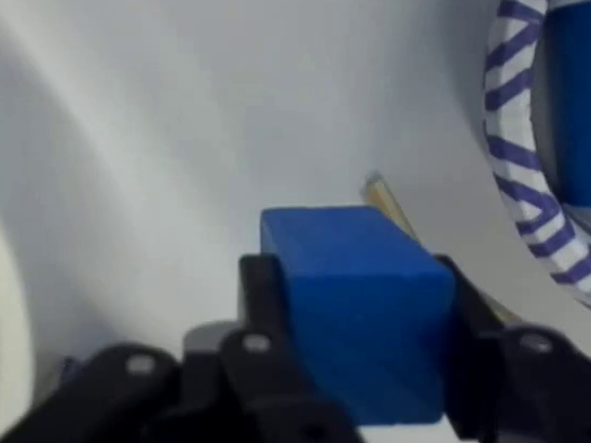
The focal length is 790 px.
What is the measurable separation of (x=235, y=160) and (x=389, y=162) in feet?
0.162

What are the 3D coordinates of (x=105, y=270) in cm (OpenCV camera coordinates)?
(-6.0, 1.5, 24.4)

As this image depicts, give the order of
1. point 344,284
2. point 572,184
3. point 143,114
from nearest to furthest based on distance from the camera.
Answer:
point 344,284 < point 143,114 < point 572,184

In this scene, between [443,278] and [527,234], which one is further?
[527,234]

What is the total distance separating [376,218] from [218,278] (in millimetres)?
77

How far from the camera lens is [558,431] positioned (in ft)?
0.331

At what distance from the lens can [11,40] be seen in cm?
22.7

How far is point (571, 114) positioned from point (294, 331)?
0.484 feet

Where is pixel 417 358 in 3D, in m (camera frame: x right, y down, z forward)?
(0.022, 0.025, 0.151)

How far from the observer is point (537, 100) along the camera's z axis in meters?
0.264

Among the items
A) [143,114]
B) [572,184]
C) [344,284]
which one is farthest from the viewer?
[572,184]

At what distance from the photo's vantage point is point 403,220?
0.850 feet

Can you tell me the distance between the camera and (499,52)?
226 millimetres

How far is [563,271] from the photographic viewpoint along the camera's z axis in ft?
0.791

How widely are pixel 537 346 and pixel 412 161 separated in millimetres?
134

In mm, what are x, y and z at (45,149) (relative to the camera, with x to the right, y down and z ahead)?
(-76, -22, 234)

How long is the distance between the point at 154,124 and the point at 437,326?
124mm

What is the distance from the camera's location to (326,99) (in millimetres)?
250

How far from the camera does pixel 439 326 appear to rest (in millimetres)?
149

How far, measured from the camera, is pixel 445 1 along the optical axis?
9.94 inches

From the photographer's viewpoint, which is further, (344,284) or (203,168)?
(203,168)

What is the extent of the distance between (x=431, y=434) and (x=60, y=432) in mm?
197

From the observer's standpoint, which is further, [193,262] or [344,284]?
[193,262]
